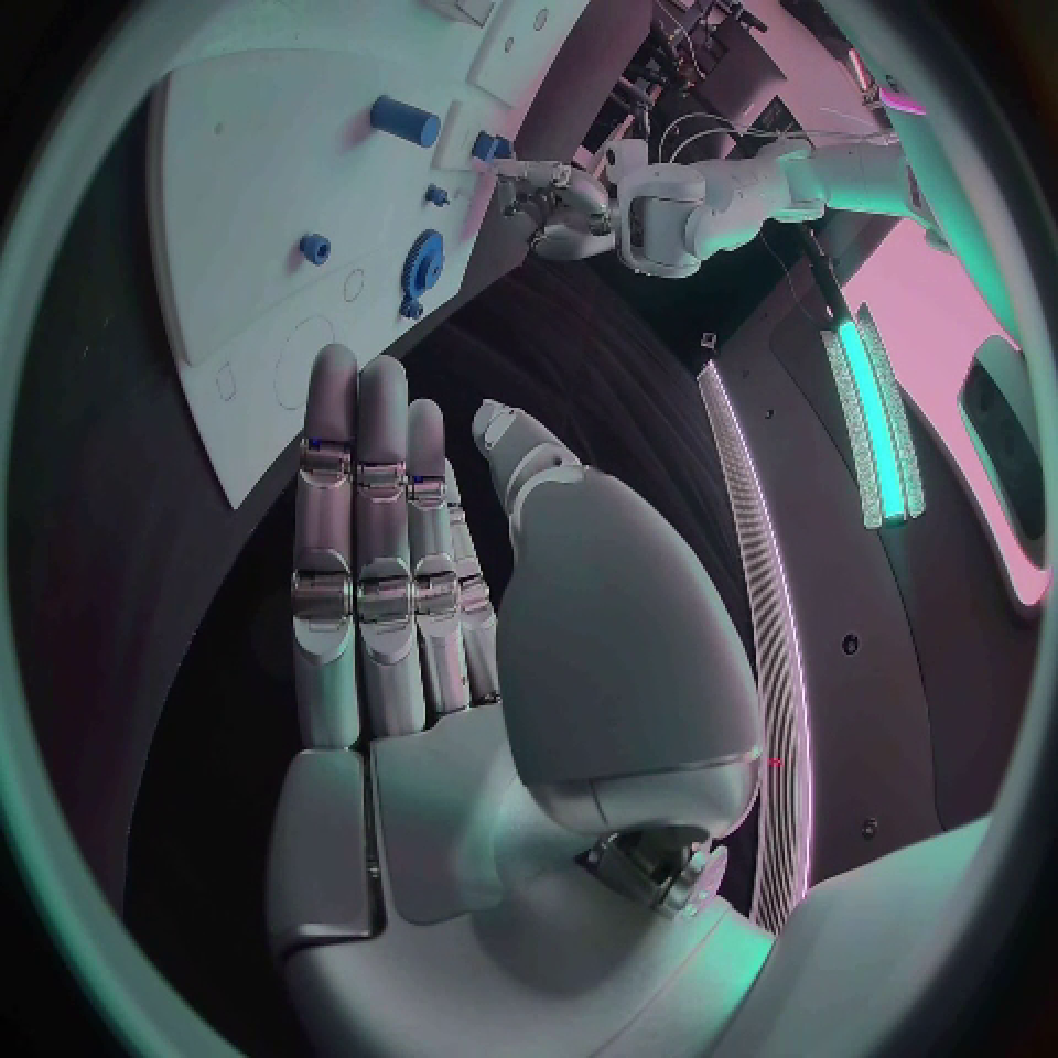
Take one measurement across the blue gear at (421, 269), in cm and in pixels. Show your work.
True span ~ 5.9 cm
Edges: (408, 296), (439, 234)
Apparent span = sqrt((439 - 408)**2 + (296 - 234)**2) = 69 px
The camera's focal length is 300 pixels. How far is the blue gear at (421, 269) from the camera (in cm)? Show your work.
Depth = focal length * true span / apparent span = 300 * 5.9 / 69 = 25.7 cm
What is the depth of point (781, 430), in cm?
175.6
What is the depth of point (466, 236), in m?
0.312
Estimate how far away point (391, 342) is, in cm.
29.6
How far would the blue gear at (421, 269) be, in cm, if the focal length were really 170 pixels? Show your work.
Depth = focal length * true span / apparent span = 170 * 5.9 / 69 = 14.5 cm
